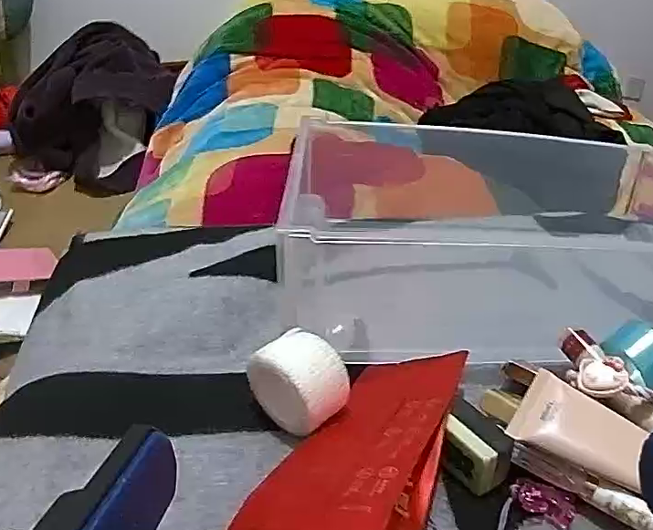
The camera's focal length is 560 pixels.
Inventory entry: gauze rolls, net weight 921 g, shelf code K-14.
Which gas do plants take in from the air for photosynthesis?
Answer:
Carbon dioxide
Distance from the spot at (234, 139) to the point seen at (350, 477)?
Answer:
58.3 cm
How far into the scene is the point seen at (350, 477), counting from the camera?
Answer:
17.1 cm
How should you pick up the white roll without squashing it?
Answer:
Grip its sides gently.
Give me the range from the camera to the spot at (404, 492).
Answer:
16.0 cm
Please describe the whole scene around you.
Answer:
You are facing a surface covered with grey and black fabric, where an empty-looking clear container stands behind a white roll, a red packet and a cluster of small items. Behind it is a colourful patterned cover with dark clothing on it, and more dark fabric is heaped at the left. A dark blue object pokes in at the lower left.
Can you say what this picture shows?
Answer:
It shows a clear plastic container on a grey and black cloth, with a white roll, a red packet and a pile of small items in front of it.
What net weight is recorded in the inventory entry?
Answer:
921 g
